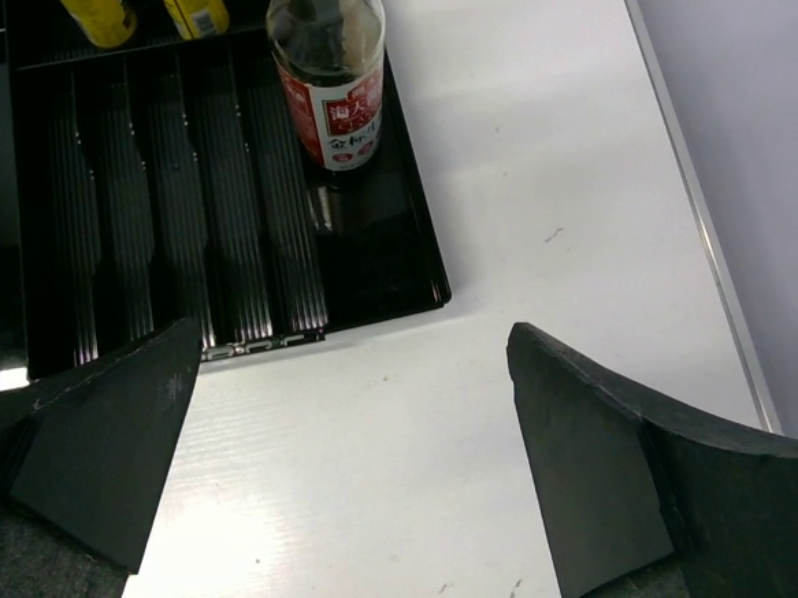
fingertips → the red-labelled bottle at pixel (329, 65) = 7.3 inches
